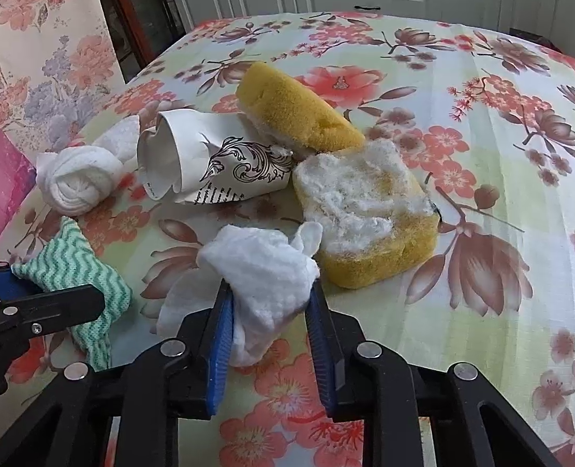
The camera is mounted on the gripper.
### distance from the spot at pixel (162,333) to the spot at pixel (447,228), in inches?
5.7

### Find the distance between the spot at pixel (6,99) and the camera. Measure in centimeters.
35.2

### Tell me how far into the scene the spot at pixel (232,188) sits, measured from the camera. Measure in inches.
6.6

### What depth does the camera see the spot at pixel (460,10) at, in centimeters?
104.9

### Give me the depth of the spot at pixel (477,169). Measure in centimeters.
16.8

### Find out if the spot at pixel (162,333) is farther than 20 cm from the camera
no

